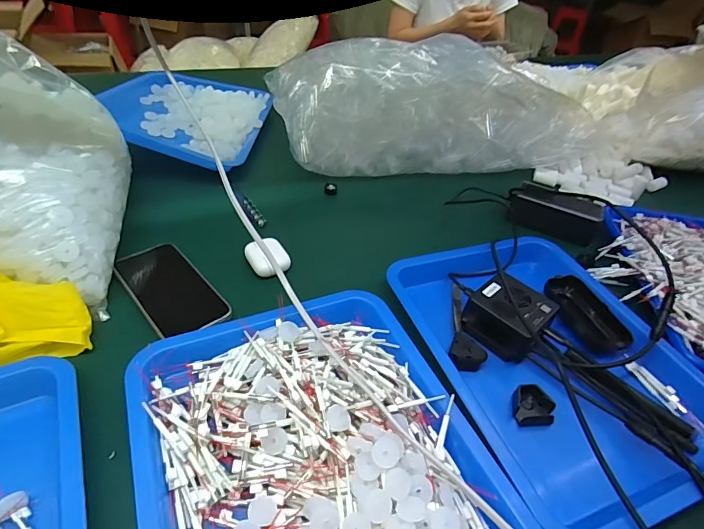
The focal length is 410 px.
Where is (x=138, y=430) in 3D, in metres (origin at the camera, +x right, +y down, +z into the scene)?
(-0.171, 0.133, 0.332)

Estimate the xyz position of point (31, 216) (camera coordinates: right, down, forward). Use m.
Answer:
(-0.320, -0.048, 0.414)

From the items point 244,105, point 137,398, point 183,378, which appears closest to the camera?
point 137,398

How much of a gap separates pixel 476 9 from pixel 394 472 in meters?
1.30

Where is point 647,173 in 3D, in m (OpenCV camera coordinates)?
(0.576, -0.177, 0.807)

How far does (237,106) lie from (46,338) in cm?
57.7

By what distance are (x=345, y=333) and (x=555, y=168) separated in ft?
1.95

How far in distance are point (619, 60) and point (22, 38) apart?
240.1cm

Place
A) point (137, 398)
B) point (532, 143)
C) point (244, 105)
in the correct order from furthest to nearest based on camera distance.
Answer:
point (244, 105) > point (532, 143) > point (137, 398)

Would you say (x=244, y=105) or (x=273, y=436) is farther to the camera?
(x=244, y=105)

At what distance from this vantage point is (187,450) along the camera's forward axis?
1.069ft

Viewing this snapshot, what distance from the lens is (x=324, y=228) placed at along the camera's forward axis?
0.62 metres

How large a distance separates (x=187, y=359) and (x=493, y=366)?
0.32 metres

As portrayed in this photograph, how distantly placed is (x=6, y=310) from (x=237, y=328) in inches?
8.55

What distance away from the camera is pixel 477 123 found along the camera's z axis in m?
0.71

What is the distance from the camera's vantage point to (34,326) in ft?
1.33

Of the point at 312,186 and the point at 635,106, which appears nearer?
the point at 312,186

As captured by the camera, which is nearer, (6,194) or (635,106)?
(6,194)

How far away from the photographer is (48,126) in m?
0.48

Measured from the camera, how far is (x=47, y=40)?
2.08 metres

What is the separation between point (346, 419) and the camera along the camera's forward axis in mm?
342

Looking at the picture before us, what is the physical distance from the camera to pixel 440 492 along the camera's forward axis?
0.32 metres

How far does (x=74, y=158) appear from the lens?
466 mm
